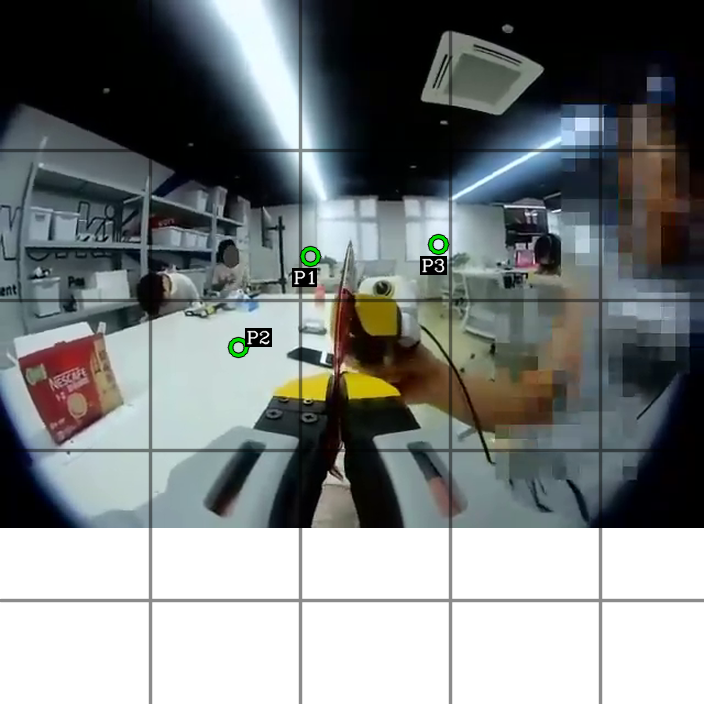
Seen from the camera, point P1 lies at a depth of 5.56 metres.
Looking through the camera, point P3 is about 5.32 metres away.
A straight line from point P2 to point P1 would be 4.89 metres long.
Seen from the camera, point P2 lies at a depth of 0.71 metres.
